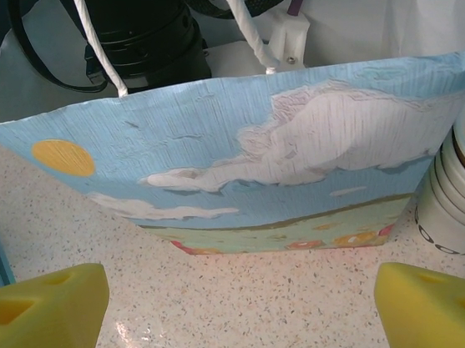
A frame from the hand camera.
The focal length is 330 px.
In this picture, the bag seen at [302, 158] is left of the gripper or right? right
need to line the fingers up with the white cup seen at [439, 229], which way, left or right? right
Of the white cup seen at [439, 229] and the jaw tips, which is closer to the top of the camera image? the white cup seen at [439, 229]
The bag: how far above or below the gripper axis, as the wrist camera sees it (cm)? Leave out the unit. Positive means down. -0.3
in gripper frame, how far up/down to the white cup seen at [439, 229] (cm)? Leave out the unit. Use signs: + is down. 9.2
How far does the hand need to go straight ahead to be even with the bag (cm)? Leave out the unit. 7.2
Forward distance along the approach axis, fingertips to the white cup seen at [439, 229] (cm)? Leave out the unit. 13.8
